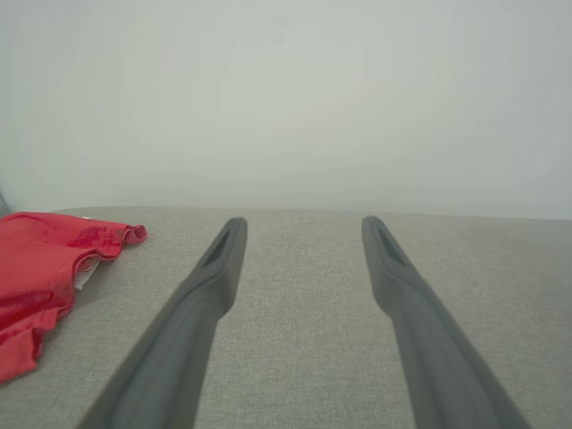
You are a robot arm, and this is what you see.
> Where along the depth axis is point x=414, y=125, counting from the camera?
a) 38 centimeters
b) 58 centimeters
b
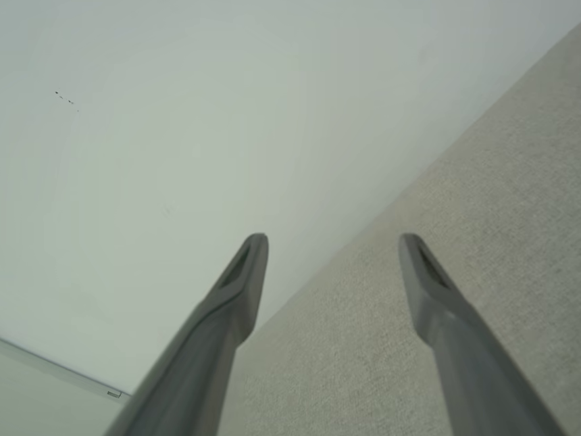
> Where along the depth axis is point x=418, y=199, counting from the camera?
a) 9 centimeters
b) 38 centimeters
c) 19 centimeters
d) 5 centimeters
b
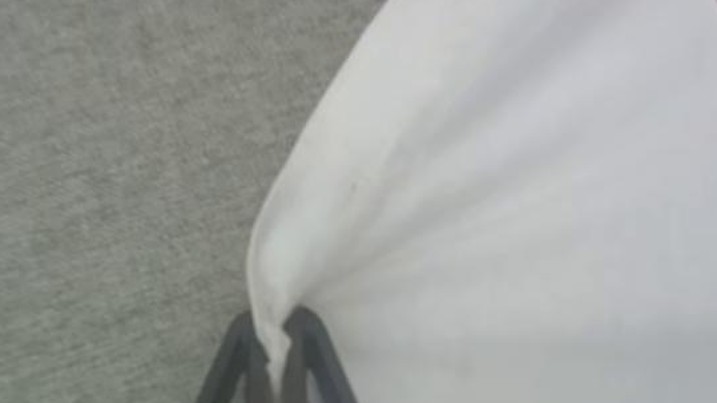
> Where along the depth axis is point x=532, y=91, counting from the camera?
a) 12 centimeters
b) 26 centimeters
a
